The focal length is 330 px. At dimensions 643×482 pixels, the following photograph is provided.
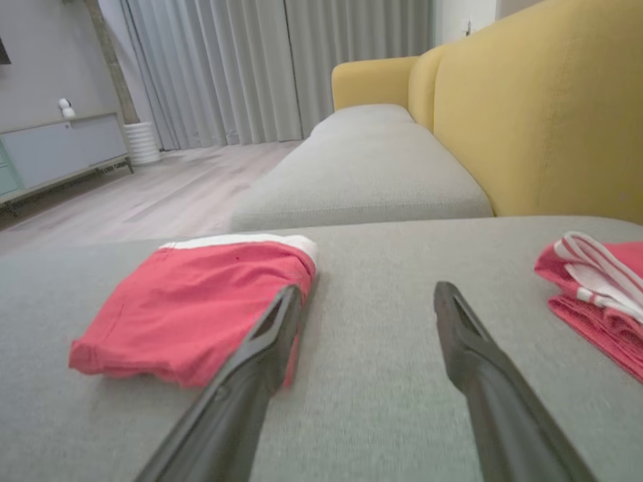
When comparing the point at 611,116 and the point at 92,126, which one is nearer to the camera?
the point at 611,116

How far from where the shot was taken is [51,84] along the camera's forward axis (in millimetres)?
2796

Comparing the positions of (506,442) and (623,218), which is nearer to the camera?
(506,442)

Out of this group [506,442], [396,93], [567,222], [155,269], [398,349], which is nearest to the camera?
[506,442]

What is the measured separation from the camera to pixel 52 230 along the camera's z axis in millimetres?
1908

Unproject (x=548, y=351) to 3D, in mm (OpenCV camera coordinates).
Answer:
(157, 76, 205)

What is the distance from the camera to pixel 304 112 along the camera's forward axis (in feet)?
12.453

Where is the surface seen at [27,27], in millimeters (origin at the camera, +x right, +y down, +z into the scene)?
(-2113, -1535, 2615)

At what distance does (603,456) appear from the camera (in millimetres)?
144

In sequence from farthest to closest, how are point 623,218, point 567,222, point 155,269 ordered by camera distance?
point 623,218
point 567,222
point 155,269

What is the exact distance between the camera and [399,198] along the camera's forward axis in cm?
65.4

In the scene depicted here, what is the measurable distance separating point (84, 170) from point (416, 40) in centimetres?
315.1

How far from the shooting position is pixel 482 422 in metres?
0.064

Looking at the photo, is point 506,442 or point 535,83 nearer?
point 506,442

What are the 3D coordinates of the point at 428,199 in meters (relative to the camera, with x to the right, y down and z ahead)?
(0.213, -0.084, 0.645)

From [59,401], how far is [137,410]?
6.5cm

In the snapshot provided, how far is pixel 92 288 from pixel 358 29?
375.1cm

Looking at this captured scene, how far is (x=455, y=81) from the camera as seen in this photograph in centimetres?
107.8

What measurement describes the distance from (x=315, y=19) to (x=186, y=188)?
7.368 ft

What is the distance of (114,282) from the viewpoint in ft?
1.255

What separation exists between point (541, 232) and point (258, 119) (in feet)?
12.703

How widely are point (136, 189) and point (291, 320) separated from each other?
2.770 metres

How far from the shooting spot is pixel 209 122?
156.07 inches
